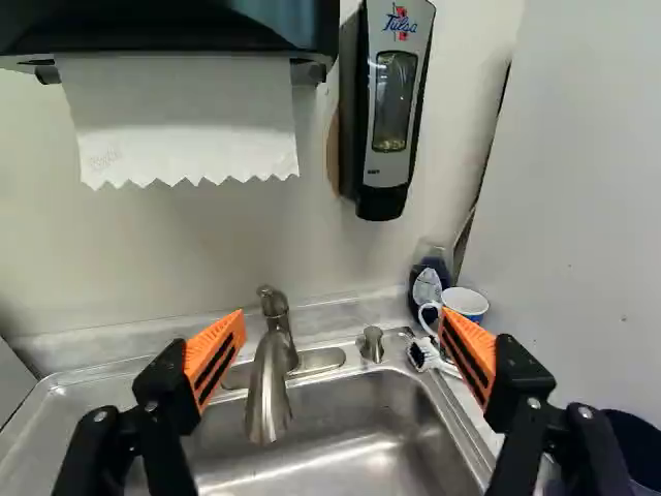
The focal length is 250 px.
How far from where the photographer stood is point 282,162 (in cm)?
25.8

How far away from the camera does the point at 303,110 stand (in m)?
0.411

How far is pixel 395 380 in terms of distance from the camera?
53.1cm

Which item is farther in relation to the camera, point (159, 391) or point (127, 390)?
point (127, 390)

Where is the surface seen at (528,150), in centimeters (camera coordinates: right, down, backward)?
(29.7, -16.9, -38.3)

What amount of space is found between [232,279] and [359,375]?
34.1 centimetres

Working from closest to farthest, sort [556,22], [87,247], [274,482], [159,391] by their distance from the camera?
[159,391] < [556,22] < [87,247] < [274,482]

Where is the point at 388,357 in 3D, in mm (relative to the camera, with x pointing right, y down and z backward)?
(111, 226, -559)

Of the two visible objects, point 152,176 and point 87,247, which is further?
point 87,247

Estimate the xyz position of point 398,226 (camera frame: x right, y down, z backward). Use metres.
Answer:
(0.133, -0.071, -0.562)

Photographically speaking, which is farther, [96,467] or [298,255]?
[298,255]

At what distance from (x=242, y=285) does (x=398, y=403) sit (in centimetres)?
43.3

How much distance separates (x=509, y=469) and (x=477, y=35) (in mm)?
568

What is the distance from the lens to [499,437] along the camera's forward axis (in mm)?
406

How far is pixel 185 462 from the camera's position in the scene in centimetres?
8.4

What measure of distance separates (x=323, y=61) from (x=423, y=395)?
563mm

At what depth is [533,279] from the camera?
0.398 metres

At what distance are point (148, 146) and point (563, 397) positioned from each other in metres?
0.621

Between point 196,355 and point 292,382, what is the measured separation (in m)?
0.428

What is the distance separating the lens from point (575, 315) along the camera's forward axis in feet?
1.110

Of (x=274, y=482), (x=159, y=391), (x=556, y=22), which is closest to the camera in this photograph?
(x=159, y=391)

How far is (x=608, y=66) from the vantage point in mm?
267

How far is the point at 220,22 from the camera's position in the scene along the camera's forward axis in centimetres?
18.5
